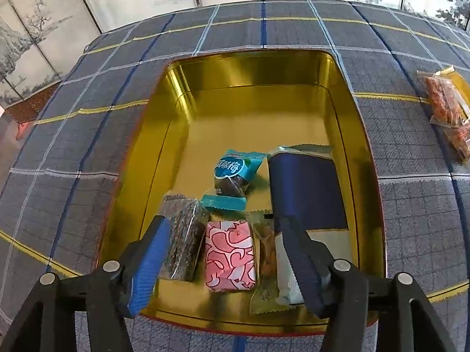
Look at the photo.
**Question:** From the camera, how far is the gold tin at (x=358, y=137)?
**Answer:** Maybe 150 mm.

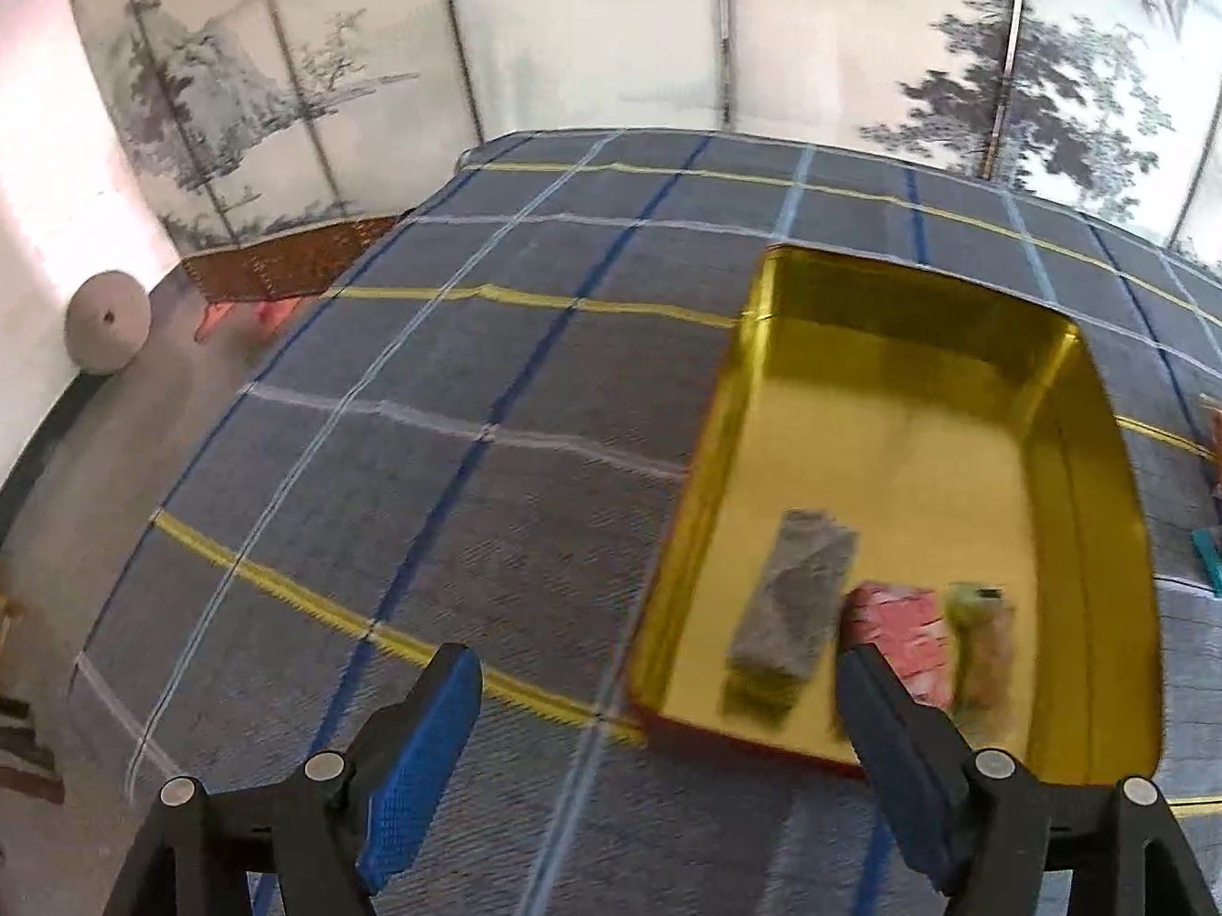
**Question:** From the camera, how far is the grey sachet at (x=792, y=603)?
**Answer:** Maybe 164 mm.

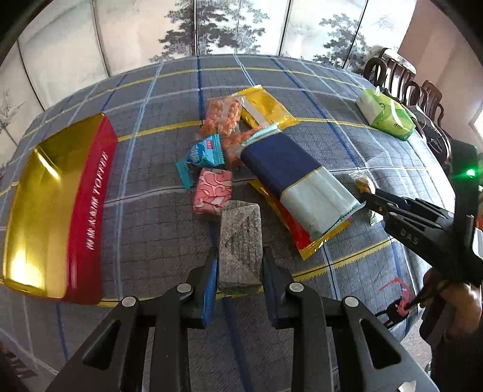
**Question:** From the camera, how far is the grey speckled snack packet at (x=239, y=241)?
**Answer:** Maybe 116 mm.

